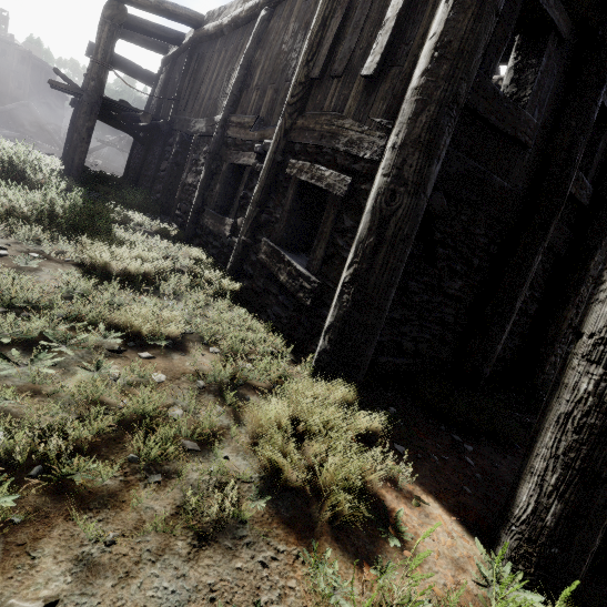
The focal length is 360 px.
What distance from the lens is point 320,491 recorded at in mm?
2176

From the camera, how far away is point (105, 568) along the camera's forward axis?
142cm

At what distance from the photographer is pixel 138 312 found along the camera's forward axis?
11.1 feet

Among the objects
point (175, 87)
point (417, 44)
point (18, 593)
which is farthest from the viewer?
point (175, 87)

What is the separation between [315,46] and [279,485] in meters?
5.30

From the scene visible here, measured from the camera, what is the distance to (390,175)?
323 centimetres

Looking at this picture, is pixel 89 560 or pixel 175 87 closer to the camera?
pixel 89 560

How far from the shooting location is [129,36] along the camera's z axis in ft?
40.9

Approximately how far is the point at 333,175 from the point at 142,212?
6671 millimetres

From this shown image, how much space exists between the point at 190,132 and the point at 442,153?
24.4 feet

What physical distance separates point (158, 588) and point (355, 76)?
4.74 m

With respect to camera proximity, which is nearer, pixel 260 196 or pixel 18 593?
pixel 18 593

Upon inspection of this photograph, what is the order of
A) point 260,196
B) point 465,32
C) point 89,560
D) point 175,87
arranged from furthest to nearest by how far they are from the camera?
point 175,87, point 260,196, point 465,32, point 89,560

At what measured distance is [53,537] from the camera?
1.45m

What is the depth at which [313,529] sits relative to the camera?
1932 mm

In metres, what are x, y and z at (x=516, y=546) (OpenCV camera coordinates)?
(1.21, 1.38, 2.08)

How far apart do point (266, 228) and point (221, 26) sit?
6661mm

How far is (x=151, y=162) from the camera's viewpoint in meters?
12.0

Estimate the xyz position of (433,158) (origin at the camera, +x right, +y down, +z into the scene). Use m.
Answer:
(1.17, -1.31, 3.17)

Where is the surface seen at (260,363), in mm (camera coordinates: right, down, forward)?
(-420, 574, 3439)

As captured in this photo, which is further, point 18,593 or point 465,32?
point 465,32

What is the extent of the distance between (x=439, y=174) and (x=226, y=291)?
310 centimetres

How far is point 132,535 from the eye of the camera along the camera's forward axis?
1.55 m
